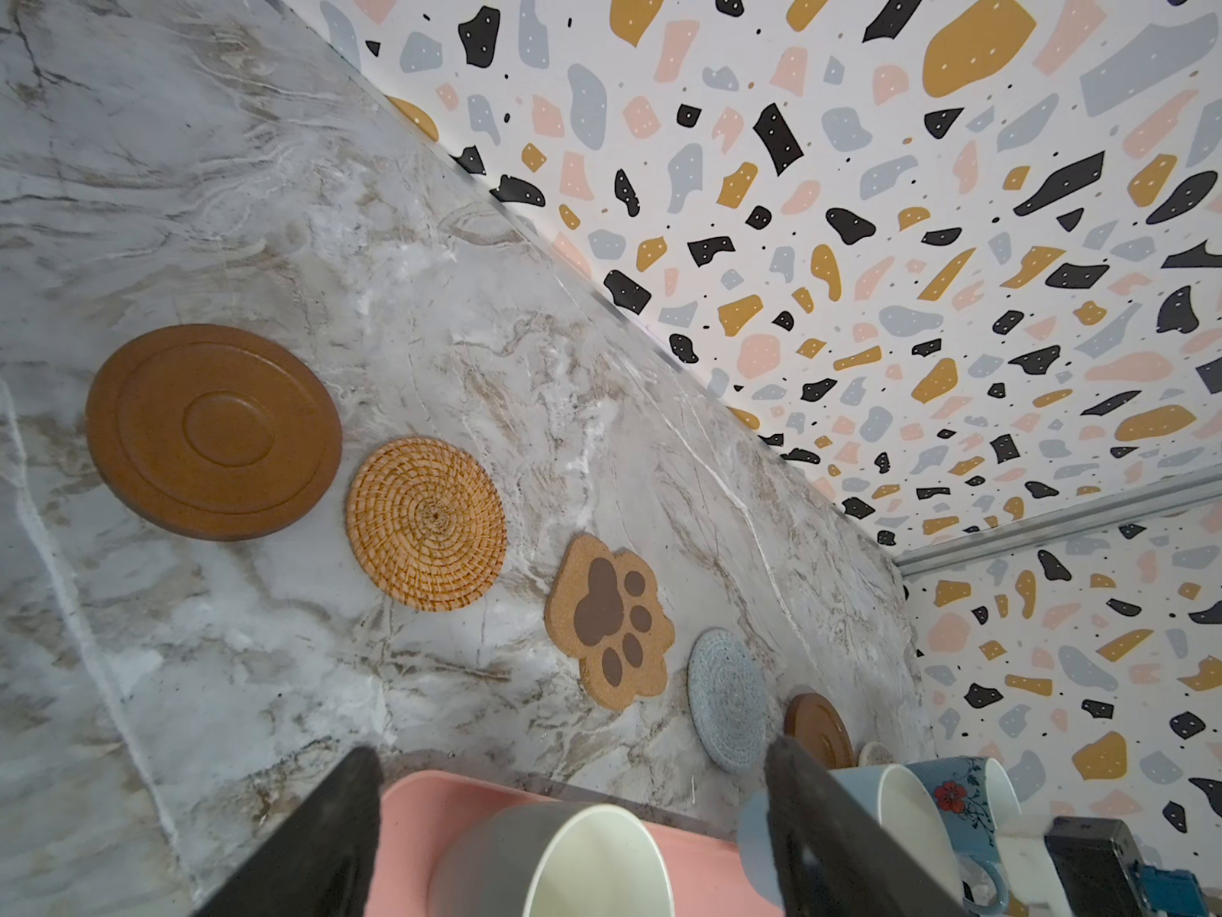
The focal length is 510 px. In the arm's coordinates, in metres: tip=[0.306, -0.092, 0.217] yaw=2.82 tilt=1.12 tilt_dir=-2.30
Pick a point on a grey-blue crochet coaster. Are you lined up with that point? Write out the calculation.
Grey-blue crochet coaster: pixel (728, 698)
Going straight down, the gripper lands at: (276, 792)
Error right in the image: about 0.340 m
Error up in the image: about 0.063 m
Image right, in the arm's axes = (cos(yaw), sin(yaw)) = (cos(2.82), sin(2.82)) = (-0.949, 0.316)
Image up, in the arm's axes = (-sin(yaw), cos(yaw)) = (-0.316, -0.949)
Move = error right * image right + error up * image up = 0.340 * (-0.949, 0.316) + 0.063 * (-0.316, -0.949) = (-0.343, 0.048) m
Goal = tip + move = (0.306, -0.092) + (-0.343, 0.048) = (-0.037, -0.044) m
Length of the move = sqrt((-0.343)^2 + 0.048^2) = 0.346 m
Lined up (within 0.02 m)? 0.346 >= 0.02, so no
